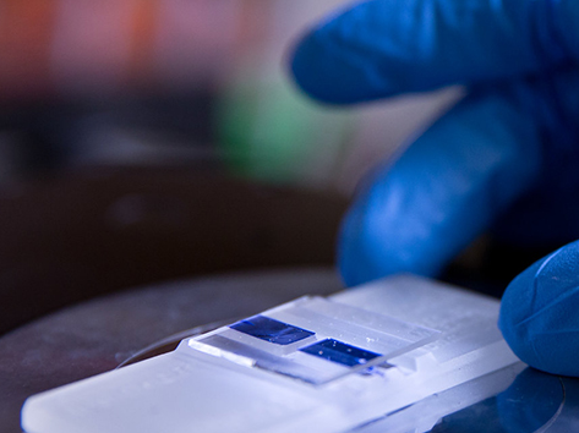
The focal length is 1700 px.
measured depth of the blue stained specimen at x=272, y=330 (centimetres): 25.6
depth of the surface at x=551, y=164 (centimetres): 33.8
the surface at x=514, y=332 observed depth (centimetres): 25.7
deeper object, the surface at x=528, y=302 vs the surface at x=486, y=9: surface at x=486, y=9
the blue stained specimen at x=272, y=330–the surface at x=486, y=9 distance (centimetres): 8.9
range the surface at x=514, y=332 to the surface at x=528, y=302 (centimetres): 0.5
